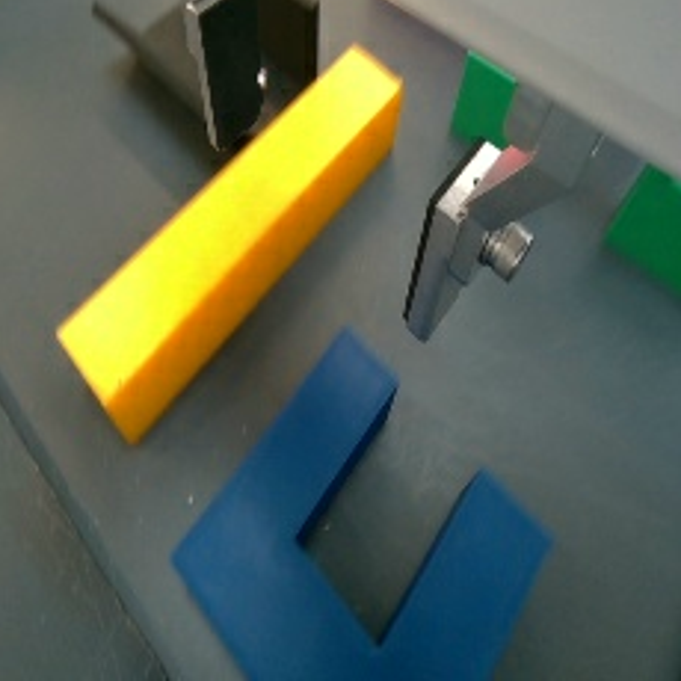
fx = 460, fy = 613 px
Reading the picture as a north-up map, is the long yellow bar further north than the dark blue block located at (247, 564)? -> Yes.
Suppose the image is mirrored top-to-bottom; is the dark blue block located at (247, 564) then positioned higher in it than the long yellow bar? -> Yes.
